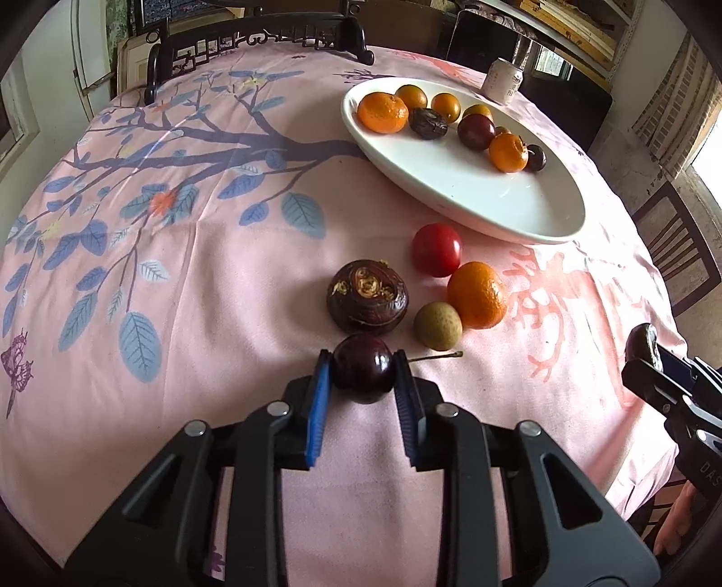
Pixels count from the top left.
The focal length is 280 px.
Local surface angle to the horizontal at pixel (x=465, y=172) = 0°
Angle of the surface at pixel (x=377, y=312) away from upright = 73°
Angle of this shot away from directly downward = 29°
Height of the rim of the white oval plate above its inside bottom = 0.029 metres
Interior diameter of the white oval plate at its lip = 0.248 metres
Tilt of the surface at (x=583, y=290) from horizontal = 0°
